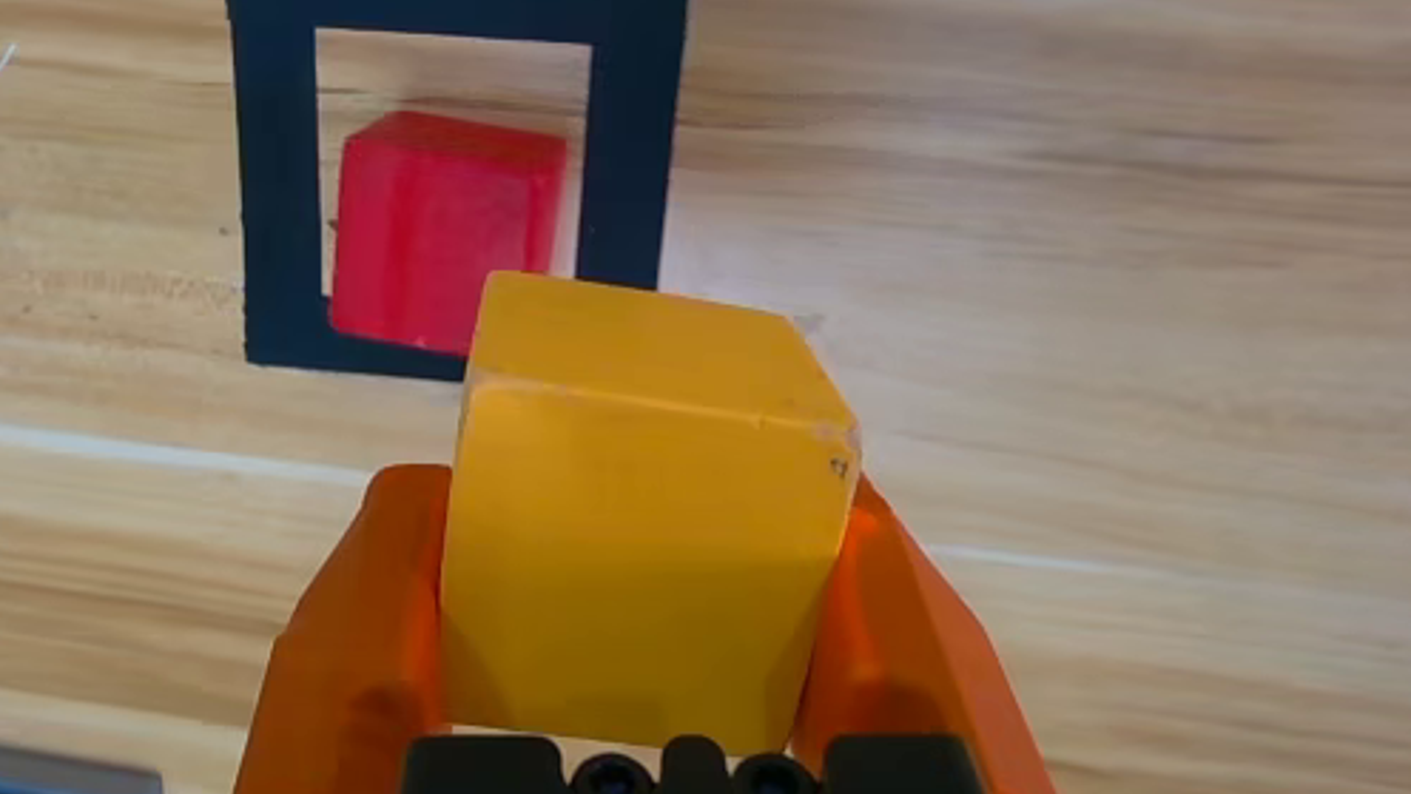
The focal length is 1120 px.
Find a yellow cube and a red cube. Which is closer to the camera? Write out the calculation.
Yellow cube: at (658, 442), depth ≈ 11.5 cm
Red cube: at (448, 200), depth ≈ 21.6 cm
Depths: 11.5 < 21.6
Closer to the camera: yellow cube
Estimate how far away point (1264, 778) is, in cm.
28.9
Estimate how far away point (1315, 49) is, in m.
0.220
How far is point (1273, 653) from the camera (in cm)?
27.5
